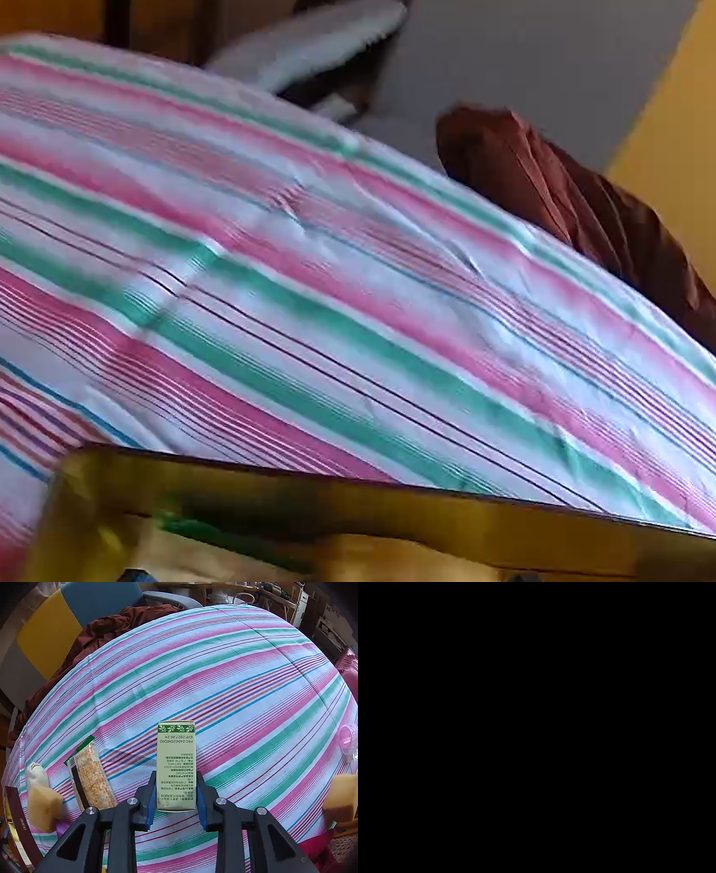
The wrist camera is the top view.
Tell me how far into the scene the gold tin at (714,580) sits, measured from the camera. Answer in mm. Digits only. 173
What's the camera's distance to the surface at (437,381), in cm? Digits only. 23.2
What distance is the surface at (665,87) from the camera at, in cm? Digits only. 66.2
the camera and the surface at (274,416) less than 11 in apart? yes
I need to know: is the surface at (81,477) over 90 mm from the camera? yes
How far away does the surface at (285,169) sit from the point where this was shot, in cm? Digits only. 31.4
